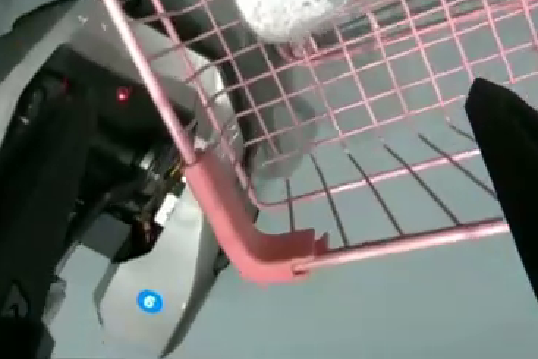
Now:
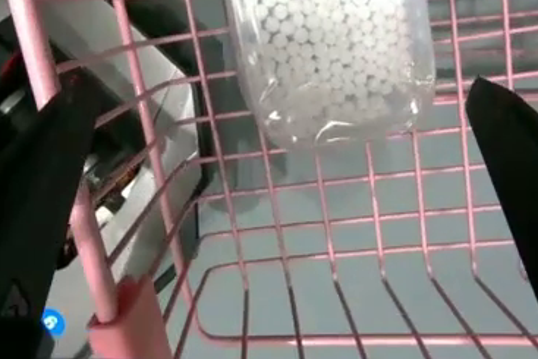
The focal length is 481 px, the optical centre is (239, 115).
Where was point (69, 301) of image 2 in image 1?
[161, 278]
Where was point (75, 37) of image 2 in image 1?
[112, 53]
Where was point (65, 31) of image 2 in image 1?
[105, 51]
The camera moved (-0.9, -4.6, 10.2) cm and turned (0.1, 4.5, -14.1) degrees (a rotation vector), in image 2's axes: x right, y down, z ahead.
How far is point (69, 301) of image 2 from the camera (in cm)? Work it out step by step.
Same point in image 1: (161, 278)
Lens distortion: small
With the camera's turn undone = (161, 278) rotated by (-0.1, -4.5, 14.1) degrees = (83, 253)
Shift in y = 253 − 301 = -48 px
Pixels from centre = 253 − 115 = 138 px
Depth = (focal length × move down − pixels from centre × move ahead) / shift = (481 × (-4.6) − 138 × 10.2) / (-48) = (-2212.6 − 1407.6) / (-48) = -3620.2 / (-48) = 75.4 cm
